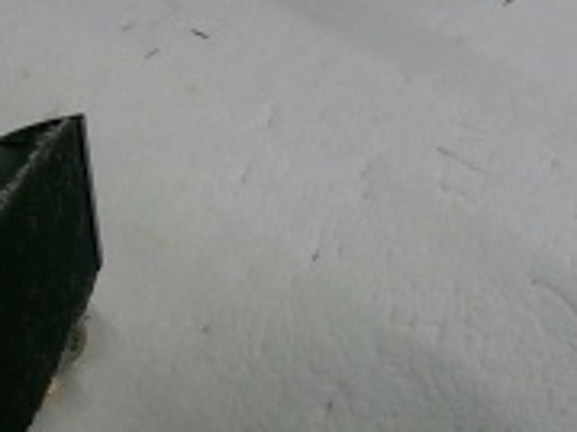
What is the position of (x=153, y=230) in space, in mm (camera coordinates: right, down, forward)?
(-30, 3, 154)

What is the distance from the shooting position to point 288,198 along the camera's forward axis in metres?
0.159

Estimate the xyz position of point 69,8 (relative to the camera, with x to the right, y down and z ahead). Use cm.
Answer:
(-6.5, -6.1, 20.5)

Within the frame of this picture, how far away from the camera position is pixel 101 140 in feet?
0.563

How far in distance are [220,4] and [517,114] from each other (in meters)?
0.090

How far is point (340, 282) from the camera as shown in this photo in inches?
5.72

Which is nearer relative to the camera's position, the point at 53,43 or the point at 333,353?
the point at 333,353

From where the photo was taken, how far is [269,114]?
17.6 centimetres

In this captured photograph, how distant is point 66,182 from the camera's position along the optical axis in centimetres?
9.9

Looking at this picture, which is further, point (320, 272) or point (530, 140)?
point (530, 140)

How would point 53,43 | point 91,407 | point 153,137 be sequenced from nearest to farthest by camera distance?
point 91,407 < point 153,137 < point 53,43

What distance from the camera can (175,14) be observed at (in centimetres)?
20.2

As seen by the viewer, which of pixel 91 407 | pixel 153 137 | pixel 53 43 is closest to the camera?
pixel 91 407

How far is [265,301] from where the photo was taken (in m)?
0.143

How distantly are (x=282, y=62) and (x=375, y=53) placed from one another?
2.6 centimetres

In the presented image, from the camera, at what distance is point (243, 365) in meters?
0.134

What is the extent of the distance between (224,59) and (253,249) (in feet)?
0.209

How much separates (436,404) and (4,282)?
82 mm

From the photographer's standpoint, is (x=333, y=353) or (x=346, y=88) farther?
(x=346, y=88)

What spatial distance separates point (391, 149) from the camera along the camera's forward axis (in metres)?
0.168

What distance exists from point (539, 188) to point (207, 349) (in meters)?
0.083

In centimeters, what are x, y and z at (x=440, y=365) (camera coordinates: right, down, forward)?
(2.9, 2.8, 13.4)

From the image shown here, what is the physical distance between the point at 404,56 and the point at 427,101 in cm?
1.8
